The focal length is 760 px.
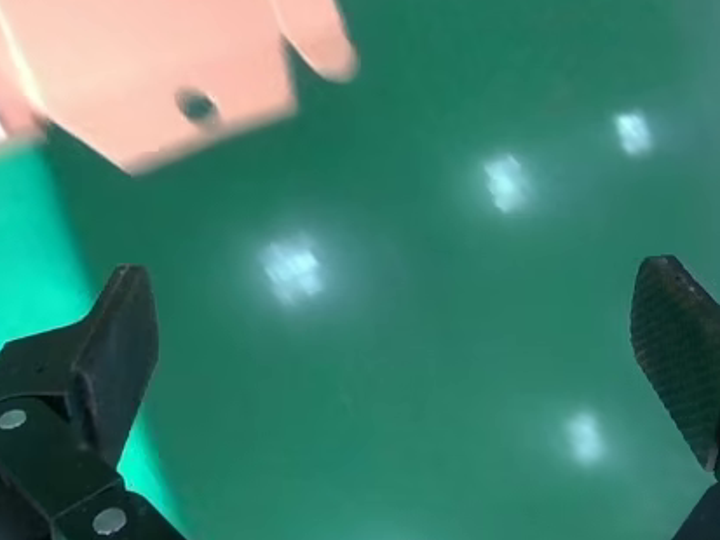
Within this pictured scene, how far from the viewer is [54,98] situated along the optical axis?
1.271 ft

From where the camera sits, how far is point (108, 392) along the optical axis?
11.9 cm

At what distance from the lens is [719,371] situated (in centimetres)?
11.8

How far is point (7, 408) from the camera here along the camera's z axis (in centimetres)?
10.1

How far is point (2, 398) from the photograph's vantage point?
10.4cm
